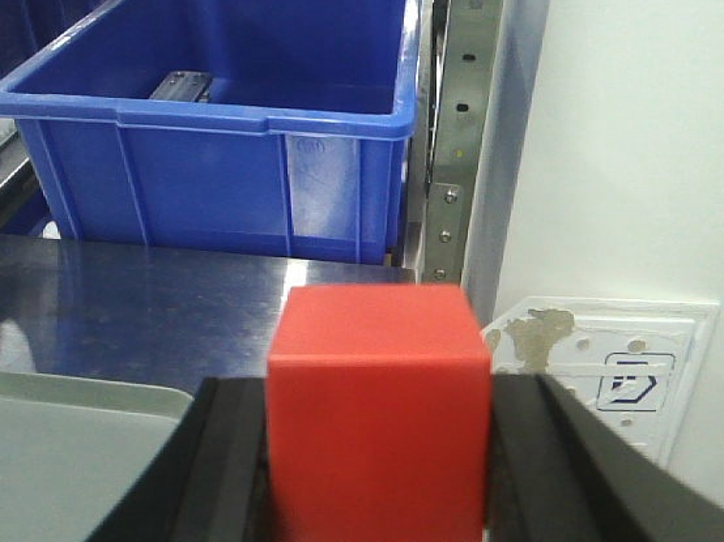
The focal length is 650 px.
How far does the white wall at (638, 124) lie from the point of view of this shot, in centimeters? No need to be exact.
roughly 71 cm

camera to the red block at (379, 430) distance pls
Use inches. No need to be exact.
roughly 4 in

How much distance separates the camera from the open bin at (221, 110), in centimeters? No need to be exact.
roughly 51 cm

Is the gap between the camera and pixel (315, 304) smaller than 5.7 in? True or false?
true

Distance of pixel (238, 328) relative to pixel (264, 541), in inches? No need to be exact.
roughly 16 in

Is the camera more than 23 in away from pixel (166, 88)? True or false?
true

